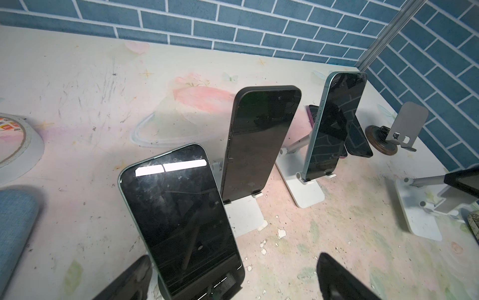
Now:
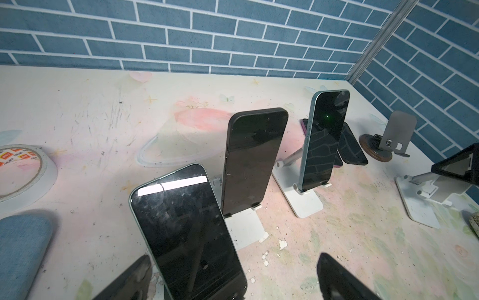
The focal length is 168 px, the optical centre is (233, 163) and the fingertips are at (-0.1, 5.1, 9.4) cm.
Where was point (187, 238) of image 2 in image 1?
[182, 224]
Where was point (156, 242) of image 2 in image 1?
[149, 227]
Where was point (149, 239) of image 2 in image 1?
[141, 223]
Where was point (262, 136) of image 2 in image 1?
[265, 122]
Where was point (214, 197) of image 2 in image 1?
[214, 182]
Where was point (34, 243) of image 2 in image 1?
[18, 221]
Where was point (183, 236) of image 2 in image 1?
[179, 222]
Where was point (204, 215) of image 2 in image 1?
[203, 201]
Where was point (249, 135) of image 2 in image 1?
[252, 119]
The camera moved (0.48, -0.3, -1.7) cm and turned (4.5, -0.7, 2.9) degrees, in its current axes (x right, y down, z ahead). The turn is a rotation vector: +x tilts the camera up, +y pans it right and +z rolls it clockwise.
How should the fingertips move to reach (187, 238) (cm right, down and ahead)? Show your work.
In image 1: (182, 224)
Lens distortion: small
Without the rotation = (182, 224) rotated by (-4.5, 0.7, -2.9) degrees = (186, 242)
Shift in y = 242 - 238 = 4 px, too small to triangulate
Depth by eye ≈ 15.4 cm
Right of the camera ≈ -4.2 cm
Down from the camera ≈ 6.4 cm
From the fingertips = (right, down, depth) - fingertips = (-4.2, 6.4, 15.4) - (-0.1, 5.1, 9.4) = (-4.1, 1.3, 6.0) cm
Is that point where the fingertips would close? no
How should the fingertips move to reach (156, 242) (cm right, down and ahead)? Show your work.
In image 1: (149, 227)
Lens distortion: small
Without the rotation = (149, 227) rotated by (-4.5, 0.7, -2.9) degrees = (152, 246)
Shift in x = 152 - 156 = -4 px, too small to triangulate
Depth by eye ≈ 14.2 cm
Right of the camera ≈ -6.5 cm
Down from the camera ≈ 6.2 cm
From the fingertips = (right, down, depth) - fingertips = (-6.5, 6.2, 14.2) - (-0.1, 5.1, 9.4) = (-6.4, 1.1, 4.8) cm
Is that point where the fingertips would close? no
